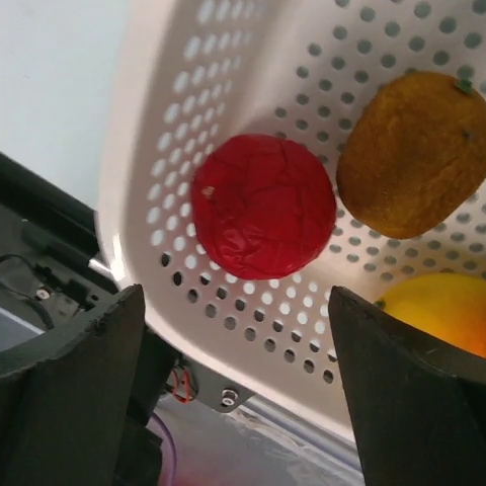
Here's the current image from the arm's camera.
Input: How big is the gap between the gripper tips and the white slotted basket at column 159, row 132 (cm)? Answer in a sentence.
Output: Distance from the claw tips to the white slotted basket at column 159, row 132 is estimated at 6.4 cm.
